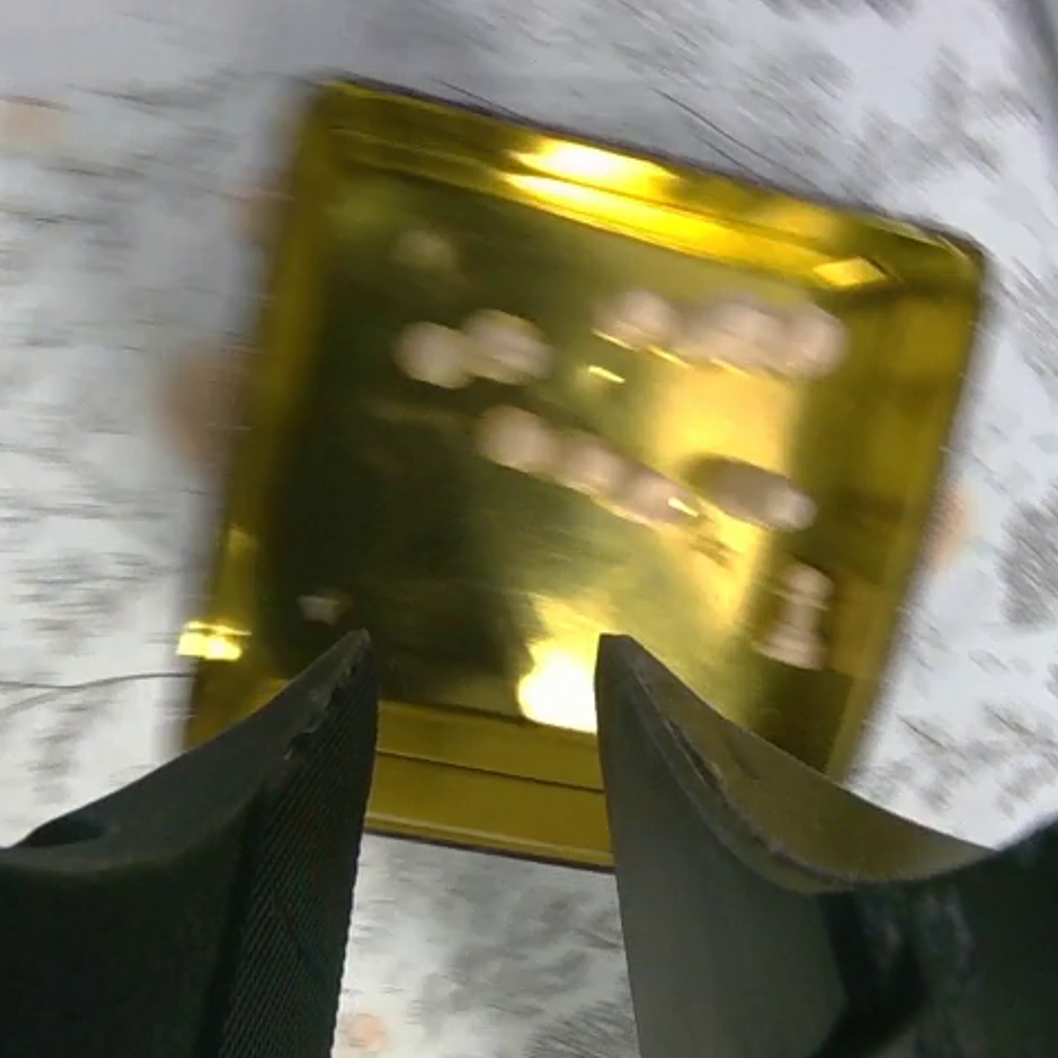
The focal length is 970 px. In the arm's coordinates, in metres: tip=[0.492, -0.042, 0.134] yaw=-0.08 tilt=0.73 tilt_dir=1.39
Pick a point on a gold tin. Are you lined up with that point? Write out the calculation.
Gold tin: pixel (439, 524)
Going straight down, the gripper lands at: (454, 531)
Offset right in the image ≈ -0.004 m
Offset up in the image ≈ 0.002 m
Image right, in the arm's axes = (cos(yaw), sin(yaw)) = (cos(-0.08), sin(-0.08)) = (0.997, -0.080)
Image up, in the arm's axes = (-sin(yaw), cos(yaw)) = (0.080, 0.997)
Move = offset right × image right + offset up × image up = -0.004 × (0.997, -0.080) + 0.002 × (0.080, 0.997) = (-0.004, 0.002) m
Goal = tip + move = (0.492, -0.042) + (-0.004, 0.002) = (0.488, -0.040) m
Length of the move = √((-0.004)² + 0.002²) = 0.004 m
Lined up (within 0.02 m)? 0.004 < 0.02, so yes
